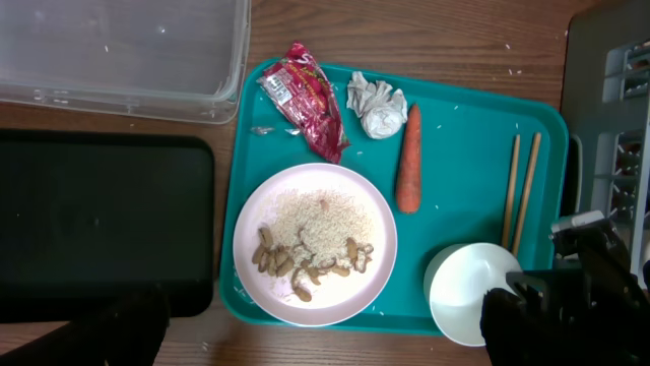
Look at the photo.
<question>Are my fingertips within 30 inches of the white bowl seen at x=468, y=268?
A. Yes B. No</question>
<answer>A</answer>
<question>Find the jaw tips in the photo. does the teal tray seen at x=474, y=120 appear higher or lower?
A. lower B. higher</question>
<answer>B</answer>
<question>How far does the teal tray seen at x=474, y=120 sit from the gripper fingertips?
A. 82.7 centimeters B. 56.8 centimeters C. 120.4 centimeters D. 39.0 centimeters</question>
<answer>D</answer>
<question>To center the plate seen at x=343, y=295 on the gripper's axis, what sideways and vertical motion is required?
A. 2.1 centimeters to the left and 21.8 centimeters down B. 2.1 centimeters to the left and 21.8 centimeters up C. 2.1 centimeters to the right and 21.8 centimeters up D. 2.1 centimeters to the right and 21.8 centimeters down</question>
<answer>D</answer>
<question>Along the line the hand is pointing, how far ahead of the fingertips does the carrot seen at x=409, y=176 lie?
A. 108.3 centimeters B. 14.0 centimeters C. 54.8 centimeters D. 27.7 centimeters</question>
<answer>D</answer>
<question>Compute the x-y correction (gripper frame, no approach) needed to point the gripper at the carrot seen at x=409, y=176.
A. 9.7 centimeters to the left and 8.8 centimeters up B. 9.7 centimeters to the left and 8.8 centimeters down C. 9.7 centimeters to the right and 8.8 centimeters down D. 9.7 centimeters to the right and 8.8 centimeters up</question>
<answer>C</answer>
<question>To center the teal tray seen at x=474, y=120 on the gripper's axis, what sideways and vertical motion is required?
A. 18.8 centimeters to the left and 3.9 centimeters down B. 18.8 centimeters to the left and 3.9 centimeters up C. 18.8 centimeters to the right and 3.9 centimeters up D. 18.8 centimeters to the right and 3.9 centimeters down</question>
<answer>D</answer>
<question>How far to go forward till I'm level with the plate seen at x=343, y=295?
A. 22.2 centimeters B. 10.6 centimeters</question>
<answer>A</answer>
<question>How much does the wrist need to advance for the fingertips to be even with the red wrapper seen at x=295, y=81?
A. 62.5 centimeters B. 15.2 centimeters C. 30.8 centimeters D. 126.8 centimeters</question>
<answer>C</answer>
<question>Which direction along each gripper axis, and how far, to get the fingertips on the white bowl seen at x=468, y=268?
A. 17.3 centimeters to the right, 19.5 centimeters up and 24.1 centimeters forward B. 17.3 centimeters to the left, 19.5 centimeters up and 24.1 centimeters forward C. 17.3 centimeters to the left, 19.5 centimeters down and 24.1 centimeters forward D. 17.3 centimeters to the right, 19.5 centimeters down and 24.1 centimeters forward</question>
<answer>D</answer>
